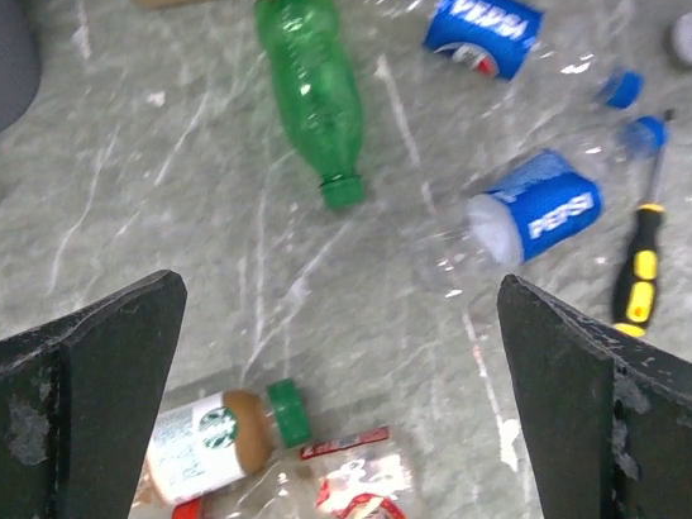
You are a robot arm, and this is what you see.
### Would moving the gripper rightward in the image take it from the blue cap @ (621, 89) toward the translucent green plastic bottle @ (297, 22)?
no

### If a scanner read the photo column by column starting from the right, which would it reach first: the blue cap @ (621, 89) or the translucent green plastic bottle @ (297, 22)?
the blue cap

